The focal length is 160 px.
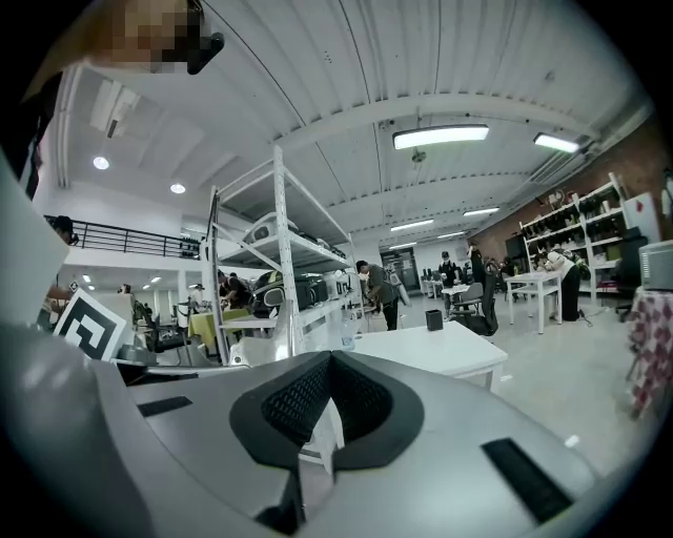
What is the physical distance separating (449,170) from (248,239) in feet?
11.024

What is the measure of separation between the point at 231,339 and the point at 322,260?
221.1cm

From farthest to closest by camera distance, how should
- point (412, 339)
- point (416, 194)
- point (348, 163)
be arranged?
point (416, 194) → point (348, 163) → point (412, 339)

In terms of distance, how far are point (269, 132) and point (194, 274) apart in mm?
5922

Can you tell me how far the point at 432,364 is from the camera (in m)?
0.536

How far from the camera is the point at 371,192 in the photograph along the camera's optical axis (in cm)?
287.7

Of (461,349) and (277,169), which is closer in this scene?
(461,349)

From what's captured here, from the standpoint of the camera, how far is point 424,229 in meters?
4.778

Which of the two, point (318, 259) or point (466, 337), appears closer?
point (466, 337)

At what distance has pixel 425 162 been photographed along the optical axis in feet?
6.700

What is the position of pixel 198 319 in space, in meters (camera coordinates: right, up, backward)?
(-1.957, -0.686, -1.837)

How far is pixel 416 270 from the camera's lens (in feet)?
16.671

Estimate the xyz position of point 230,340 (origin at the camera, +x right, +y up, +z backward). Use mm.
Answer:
(-1771, -1179, -2336)

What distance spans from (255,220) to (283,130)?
1.063 metres

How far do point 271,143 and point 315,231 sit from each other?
1.166 m

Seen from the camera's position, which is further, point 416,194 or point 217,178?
point 416,194

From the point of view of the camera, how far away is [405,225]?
3.838 meters

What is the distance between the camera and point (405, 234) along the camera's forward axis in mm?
4950

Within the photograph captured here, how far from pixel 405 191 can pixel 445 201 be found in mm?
1492

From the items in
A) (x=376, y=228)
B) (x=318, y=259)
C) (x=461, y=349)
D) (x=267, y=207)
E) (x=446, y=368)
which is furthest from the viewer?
(x=376, y=228)

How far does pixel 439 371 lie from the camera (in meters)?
0.474

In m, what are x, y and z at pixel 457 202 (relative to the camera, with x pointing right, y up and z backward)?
(3.287, 1.866, -3.390)

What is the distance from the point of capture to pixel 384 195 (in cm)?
294.3
